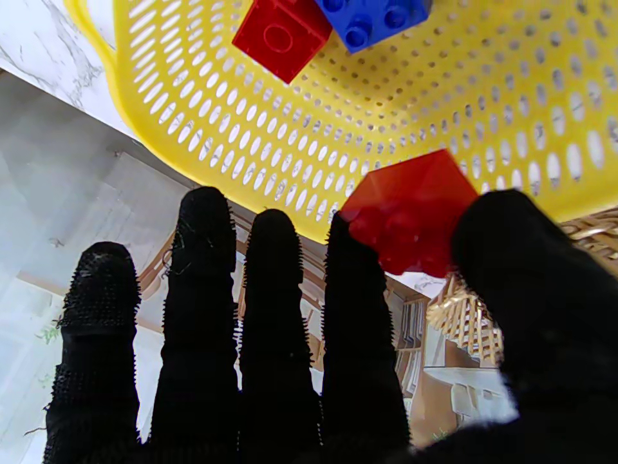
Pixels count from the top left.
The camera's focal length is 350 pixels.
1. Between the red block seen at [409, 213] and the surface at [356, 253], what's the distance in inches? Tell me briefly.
roughly 1.2 inches
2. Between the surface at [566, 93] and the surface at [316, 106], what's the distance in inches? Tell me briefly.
roughly 4.3 inches
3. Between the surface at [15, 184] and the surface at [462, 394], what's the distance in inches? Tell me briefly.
roughly 44.7 inches
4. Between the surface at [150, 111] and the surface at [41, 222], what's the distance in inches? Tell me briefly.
roughly 16.3 inches
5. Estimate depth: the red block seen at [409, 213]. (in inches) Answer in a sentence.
Its depth is about 3.6 inches.
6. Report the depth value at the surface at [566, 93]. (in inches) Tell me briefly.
Around 5.0 inches.
